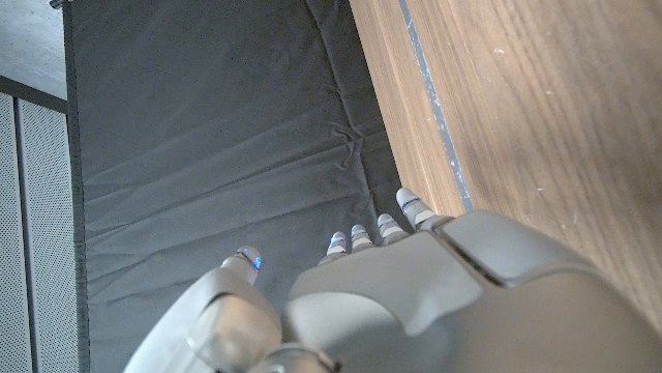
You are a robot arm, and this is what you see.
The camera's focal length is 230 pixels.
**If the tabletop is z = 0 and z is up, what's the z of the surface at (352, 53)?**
2.3 cm

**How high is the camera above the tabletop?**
11.1 cm

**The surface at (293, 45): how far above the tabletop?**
15.8 cm

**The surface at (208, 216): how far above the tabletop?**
45.9 cm

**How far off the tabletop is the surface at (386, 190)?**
3.5 cm

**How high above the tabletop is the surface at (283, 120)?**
22.5 cm

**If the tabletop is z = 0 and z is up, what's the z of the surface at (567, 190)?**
0.0 cm

